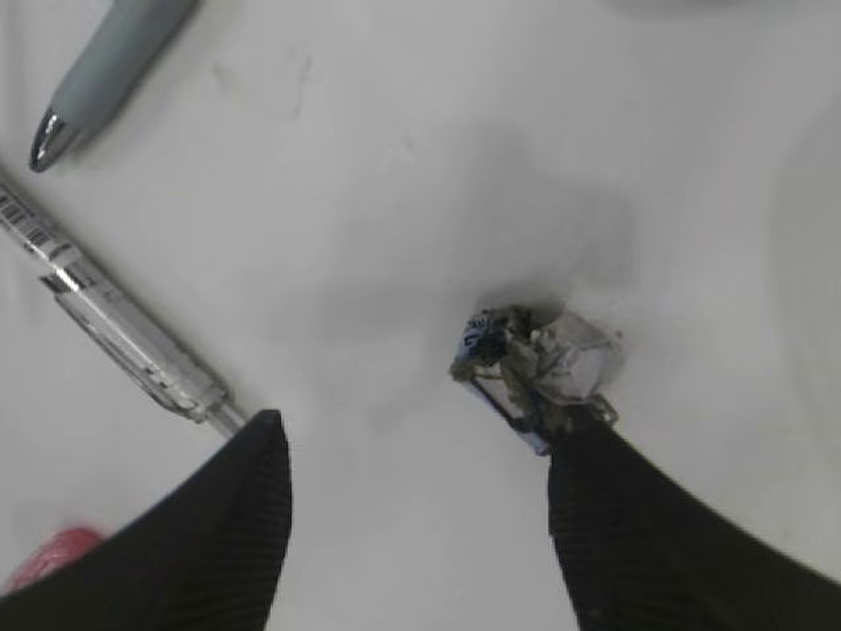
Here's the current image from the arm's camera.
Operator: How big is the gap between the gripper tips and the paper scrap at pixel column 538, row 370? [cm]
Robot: Around 3.5 centimetres to the paper scrap at pixel column 538, row 370.
